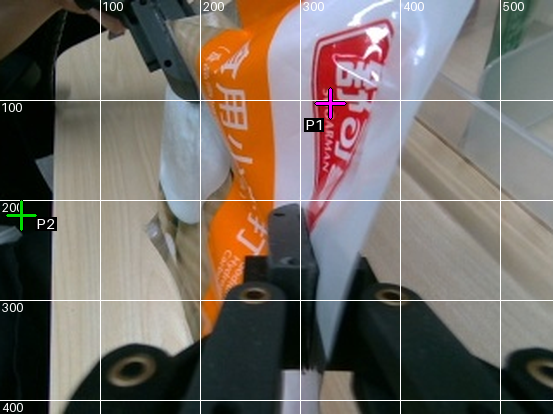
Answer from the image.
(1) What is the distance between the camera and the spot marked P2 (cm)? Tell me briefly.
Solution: About 46.9cm.
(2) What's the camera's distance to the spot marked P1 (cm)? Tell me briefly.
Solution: Roughly 9.4cm.
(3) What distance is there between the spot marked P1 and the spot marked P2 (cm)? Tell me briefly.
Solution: It comes to 50.8cm.
